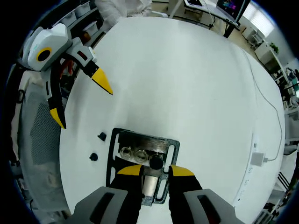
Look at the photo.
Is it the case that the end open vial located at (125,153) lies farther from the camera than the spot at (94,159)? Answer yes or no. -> no
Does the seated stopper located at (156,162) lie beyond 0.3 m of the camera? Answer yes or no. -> no
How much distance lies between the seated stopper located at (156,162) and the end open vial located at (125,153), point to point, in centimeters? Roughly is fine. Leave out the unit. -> 5
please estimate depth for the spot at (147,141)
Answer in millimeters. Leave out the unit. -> 148
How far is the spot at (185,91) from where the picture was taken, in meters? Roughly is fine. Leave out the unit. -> 0.21
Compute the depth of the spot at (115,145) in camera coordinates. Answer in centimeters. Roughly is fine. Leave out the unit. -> 18
